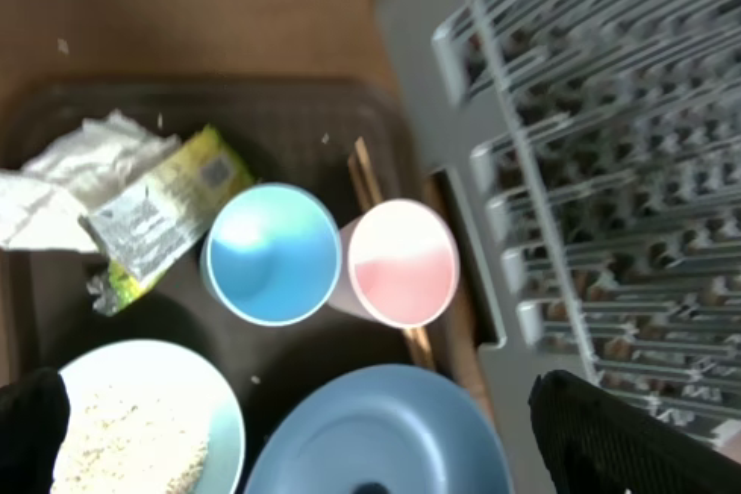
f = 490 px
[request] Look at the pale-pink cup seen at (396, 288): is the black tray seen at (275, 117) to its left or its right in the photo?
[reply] left
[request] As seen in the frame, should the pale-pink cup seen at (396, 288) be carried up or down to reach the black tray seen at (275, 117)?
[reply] up
